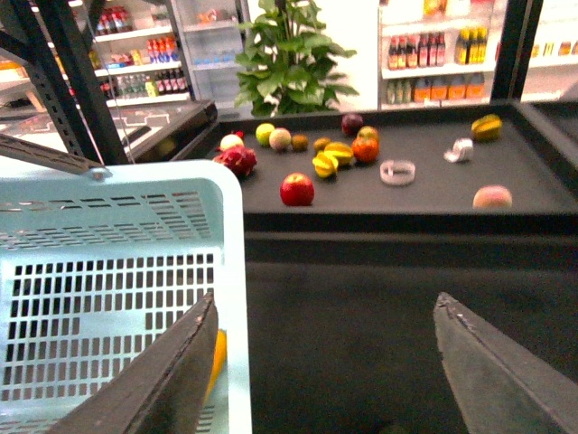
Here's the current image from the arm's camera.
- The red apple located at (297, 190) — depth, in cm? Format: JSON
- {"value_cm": 96.4}
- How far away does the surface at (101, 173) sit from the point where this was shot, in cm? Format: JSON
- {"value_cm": 31.4}
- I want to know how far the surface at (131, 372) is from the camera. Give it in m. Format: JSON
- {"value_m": 0.067}
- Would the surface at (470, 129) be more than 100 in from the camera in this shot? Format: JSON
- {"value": false}
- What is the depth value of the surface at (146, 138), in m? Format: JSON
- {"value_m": 1.238}
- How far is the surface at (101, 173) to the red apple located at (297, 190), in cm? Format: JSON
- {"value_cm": 67.8}
